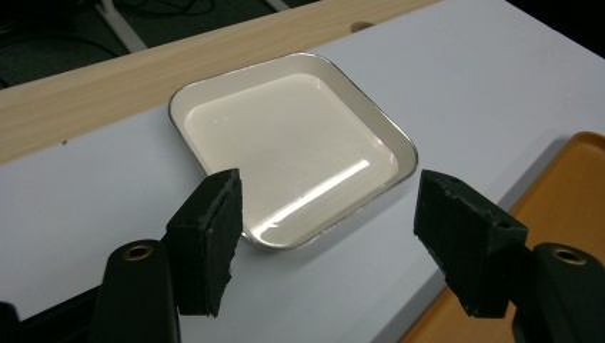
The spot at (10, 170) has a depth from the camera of 197mm.
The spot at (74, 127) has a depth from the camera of 248mm.
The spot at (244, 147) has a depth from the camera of 240mm.
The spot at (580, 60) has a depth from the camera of 422mm.
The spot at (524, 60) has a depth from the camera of 395mm.
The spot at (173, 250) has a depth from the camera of 70mm.
